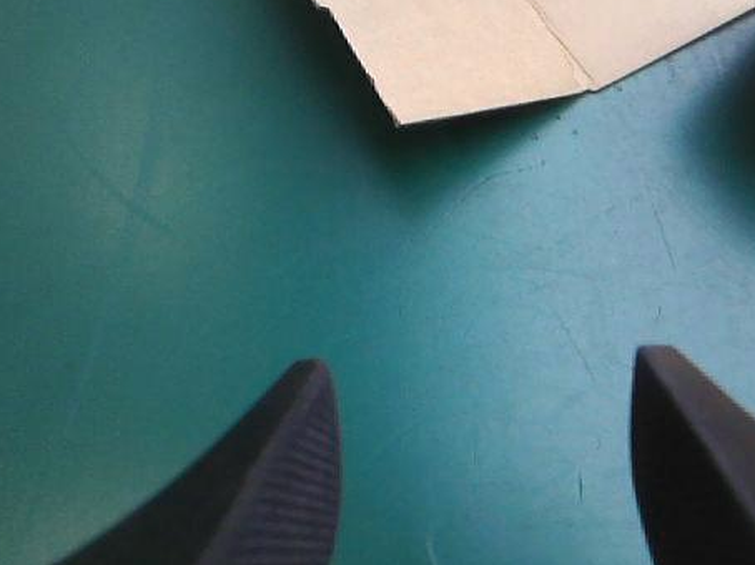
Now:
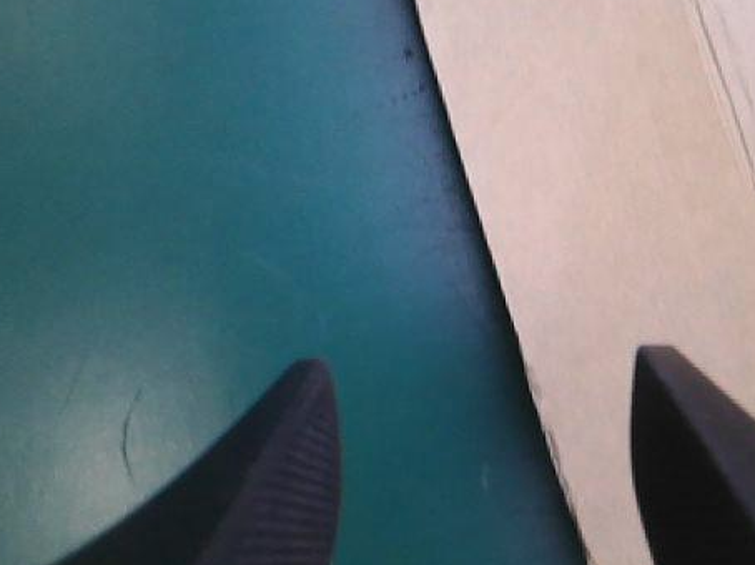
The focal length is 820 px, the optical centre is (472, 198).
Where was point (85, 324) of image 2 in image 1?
[241, 325]
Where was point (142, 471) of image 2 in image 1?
hidden
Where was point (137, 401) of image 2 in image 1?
hidden
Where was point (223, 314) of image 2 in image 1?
[357, 327]
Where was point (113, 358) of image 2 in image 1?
[260, 355]
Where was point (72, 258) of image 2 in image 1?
[239, 270]
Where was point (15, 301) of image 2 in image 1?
[187, 300]
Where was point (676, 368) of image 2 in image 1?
on the gripper
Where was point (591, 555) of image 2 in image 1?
out of view
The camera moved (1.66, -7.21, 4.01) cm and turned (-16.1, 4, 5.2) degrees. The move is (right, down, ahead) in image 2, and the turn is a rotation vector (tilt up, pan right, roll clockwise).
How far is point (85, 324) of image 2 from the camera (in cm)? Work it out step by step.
In image 1: (241, 325)
Lens distortion: small
With the camera's turn undone = (241, 325) rotated by (16.1, -4, -5.2) degrees = (182, 117)
Shift in y = 117 − 324 = -207 px
Pixels from centre = 117 − 198 = -81 px
Depth = (focal length × move down − pixels from centre × move ahead) ÷ shift = (820 × (-7.21) − (-81) × 4.01) ÷ (-207) = (-5912.2 − (-324.81)) ÷ (-207) = -5587.39 ÷ (-207) = 27.0 cm
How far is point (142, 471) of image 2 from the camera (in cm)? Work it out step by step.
In image 1: hidden, so can't triangulate
Depth by eye ≈ 26.4 cm
